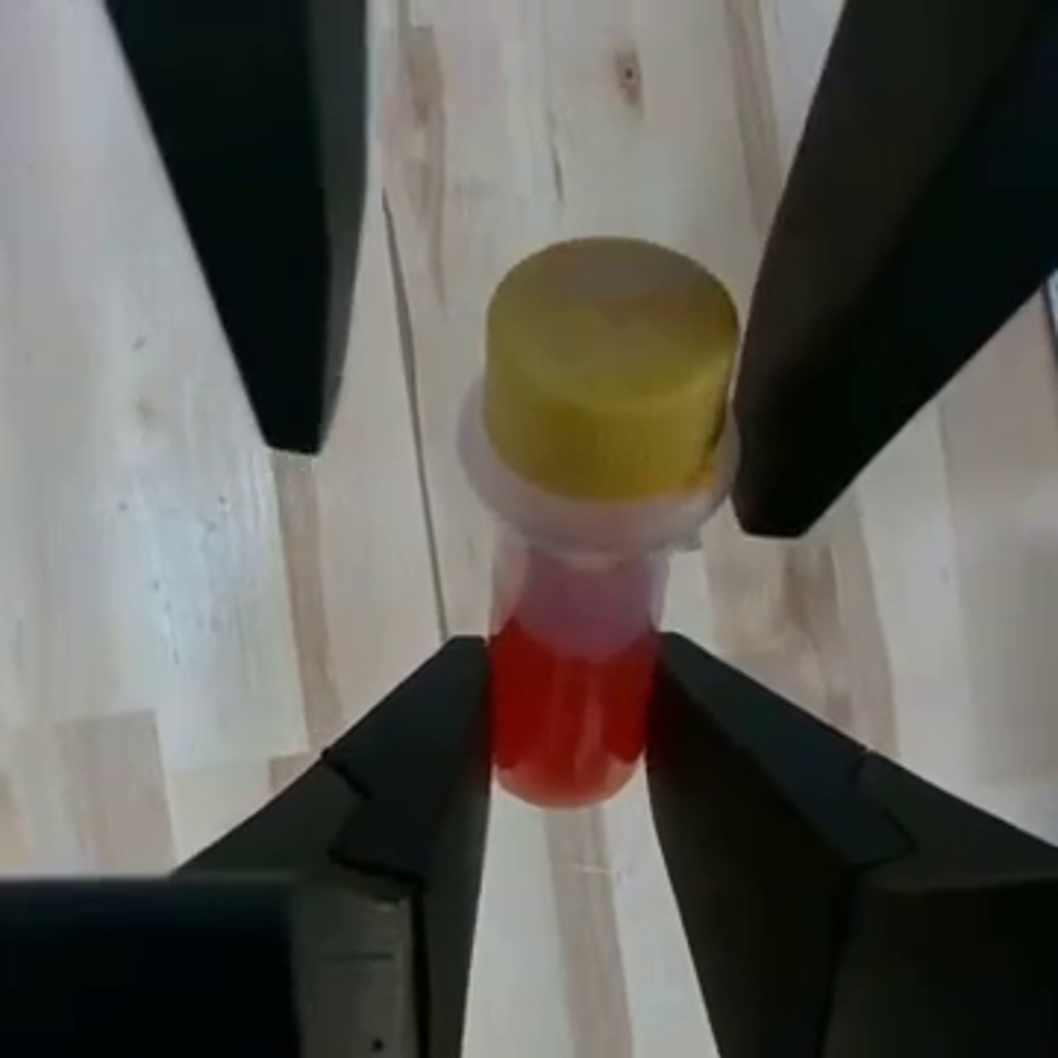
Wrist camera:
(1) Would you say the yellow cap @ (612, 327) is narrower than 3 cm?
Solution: Yes.
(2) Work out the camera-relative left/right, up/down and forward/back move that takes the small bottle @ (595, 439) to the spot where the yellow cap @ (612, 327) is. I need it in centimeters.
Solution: 0.1 cm to the right, then 0.7 cm up, then 0.1 cm forward.
